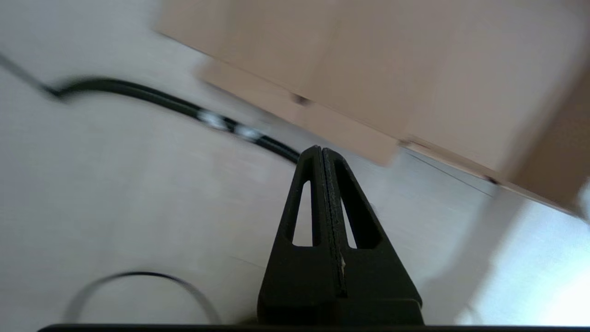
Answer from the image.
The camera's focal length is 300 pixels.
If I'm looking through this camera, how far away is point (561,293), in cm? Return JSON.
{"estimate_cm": 66.6}

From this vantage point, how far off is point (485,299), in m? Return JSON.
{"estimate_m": 0.659}

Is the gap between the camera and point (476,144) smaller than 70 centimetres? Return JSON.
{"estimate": true}

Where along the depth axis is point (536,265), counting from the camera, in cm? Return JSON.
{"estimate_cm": 64.1}

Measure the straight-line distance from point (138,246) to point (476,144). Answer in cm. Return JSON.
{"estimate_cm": 66.7}

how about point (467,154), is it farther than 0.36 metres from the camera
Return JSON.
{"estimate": true}

